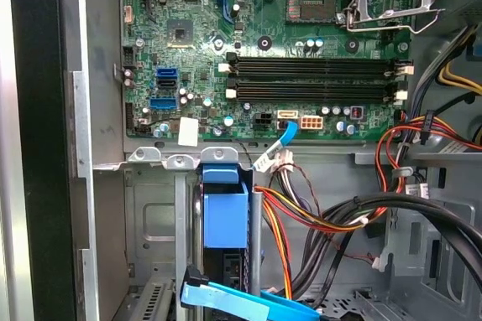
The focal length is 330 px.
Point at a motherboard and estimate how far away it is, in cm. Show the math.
Location: (243, 65)
Opposite edges: (122, 67), (411, 67)
Size in the image = 411 - 122 = 289 px
Real size ≈ 24.6 cm
Distance from the camera = focal length · real size / size in the image = 330 · 24.6 / 289 = 28.1 cm
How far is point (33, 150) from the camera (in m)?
0.138
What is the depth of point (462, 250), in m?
0.208
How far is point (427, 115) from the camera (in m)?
0.265
